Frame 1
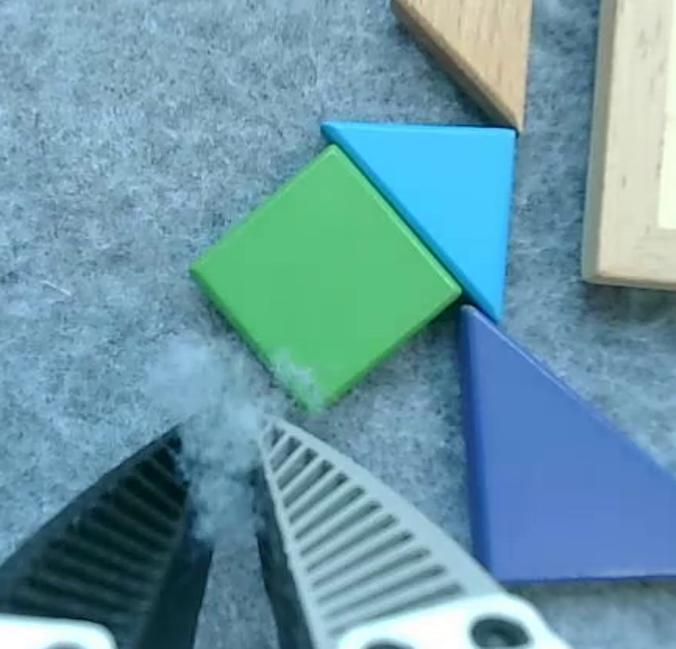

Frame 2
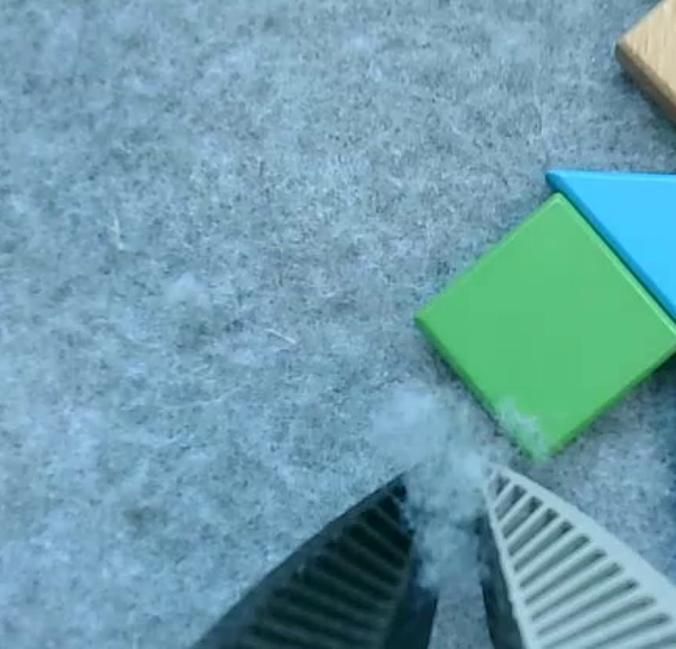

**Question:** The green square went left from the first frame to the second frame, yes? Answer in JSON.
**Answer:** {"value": "no"}

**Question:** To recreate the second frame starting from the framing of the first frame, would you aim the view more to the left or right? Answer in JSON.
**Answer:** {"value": "left"}

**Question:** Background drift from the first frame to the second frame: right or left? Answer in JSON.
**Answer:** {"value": "right"}

